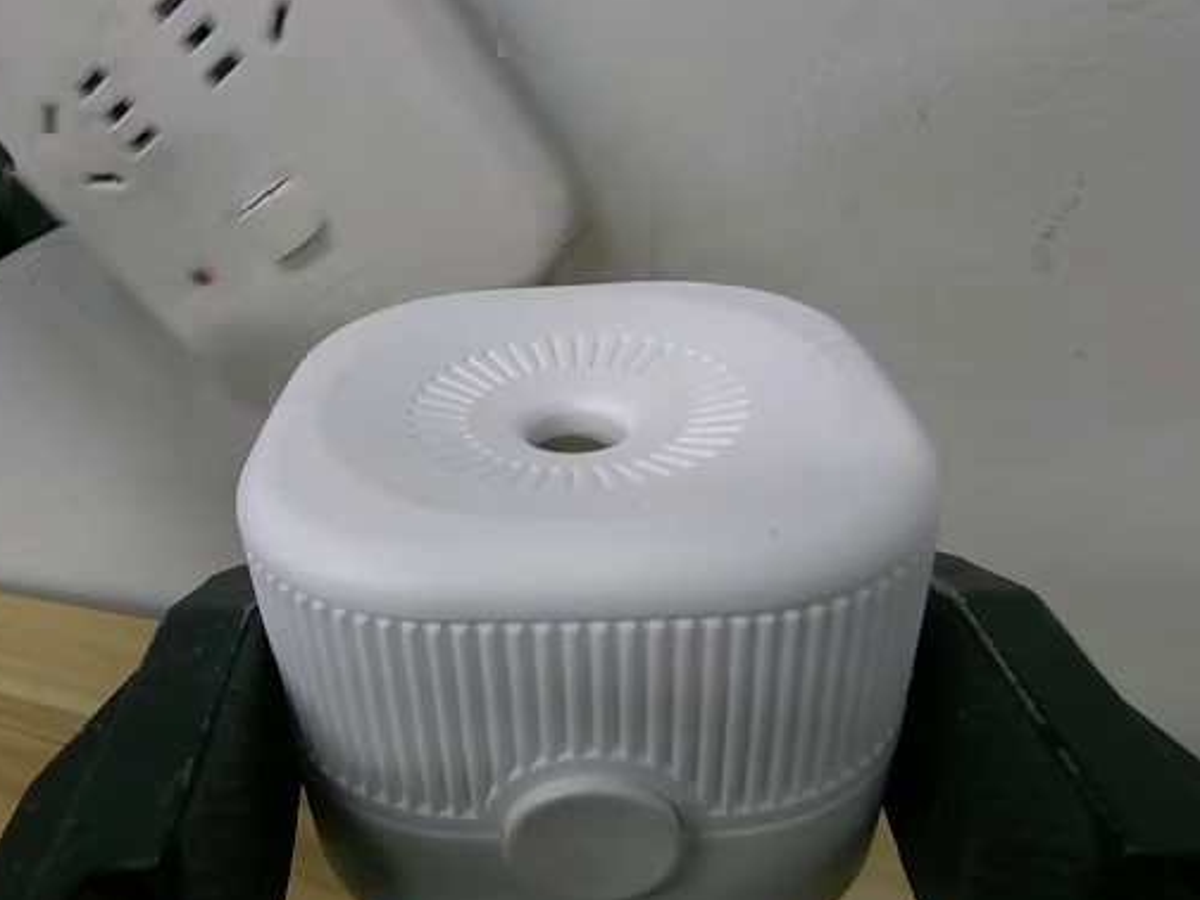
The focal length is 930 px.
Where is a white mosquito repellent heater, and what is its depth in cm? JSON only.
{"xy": [589, 541], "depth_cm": 6.2}
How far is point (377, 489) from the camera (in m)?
0.069
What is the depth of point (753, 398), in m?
0.080
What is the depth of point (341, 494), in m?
0.068
